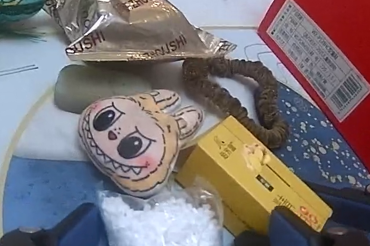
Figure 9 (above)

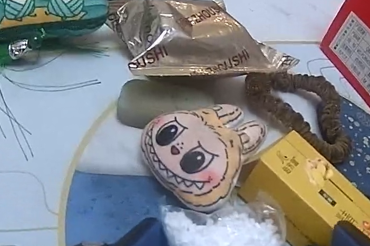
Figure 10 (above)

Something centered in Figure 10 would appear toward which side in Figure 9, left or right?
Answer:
left
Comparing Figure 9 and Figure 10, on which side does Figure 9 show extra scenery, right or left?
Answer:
right
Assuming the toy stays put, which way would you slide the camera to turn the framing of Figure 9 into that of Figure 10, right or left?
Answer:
left
